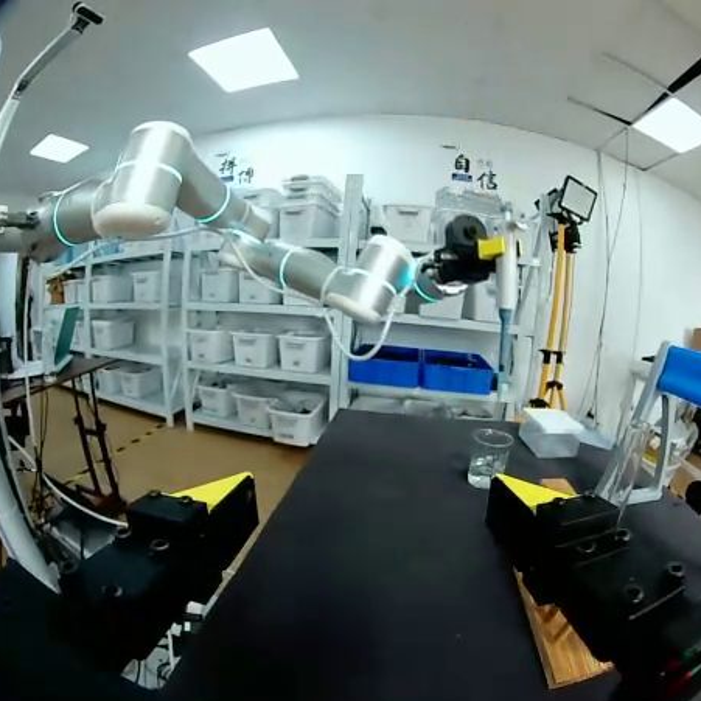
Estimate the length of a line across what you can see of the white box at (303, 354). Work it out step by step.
Real size ≈ 24.7 cm
Endpoints: (303, 333), (303, 372)
Size in the image = 372 - 333 = 39 px
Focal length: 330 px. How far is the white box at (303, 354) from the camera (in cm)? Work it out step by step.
Depth = focal length × real size / size in the image = 330 × 24.7 / 39 = 209.0 cm
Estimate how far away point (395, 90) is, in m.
1.786
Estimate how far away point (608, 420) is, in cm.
236.9
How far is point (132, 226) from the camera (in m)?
0.343
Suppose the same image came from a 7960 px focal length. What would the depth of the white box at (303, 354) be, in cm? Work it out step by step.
Depth = focal length × real size / size in the image = 7960 × 24.7 / 39 = 5041.3 cm
